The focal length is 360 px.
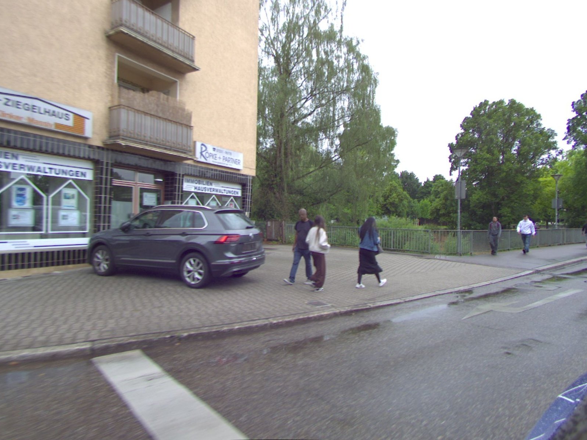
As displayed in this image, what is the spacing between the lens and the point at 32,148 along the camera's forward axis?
814 centimetres

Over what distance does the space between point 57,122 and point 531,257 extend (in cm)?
1655

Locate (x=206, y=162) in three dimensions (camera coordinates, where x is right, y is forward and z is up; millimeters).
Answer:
(-3145, 12986, 2003)

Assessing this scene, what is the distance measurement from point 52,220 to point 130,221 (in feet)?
9.29

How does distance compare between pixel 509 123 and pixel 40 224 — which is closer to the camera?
pixel 40 224

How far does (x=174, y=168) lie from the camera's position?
463 inches

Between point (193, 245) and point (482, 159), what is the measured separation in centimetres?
5688

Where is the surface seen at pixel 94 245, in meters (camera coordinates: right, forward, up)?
(-4.72, 8.42, -0.58)

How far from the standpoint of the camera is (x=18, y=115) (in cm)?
774

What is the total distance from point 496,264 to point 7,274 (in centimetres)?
1388

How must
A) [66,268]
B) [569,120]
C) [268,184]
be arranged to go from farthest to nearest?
[569,120], [268,184], [66,268]

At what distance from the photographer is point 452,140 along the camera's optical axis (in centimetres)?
6232

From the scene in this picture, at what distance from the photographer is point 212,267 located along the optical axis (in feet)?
23.2

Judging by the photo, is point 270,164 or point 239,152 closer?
point 239,152

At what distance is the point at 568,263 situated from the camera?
44.2 ft

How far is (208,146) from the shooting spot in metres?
12.9

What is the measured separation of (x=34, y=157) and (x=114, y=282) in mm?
3705

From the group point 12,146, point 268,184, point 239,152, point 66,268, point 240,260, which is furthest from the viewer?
point 268,184

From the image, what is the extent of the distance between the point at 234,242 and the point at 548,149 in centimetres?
6034

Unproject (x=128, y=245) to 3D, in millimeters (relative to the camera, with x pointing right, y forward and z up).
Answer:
(-3643, 7890, -546)

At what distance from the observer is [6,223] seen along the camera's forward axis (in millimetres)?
8145

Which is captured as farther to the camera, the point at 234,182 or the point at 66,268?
the point at 234,182

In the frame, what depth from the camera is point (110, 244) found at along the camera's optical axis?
8044 mm
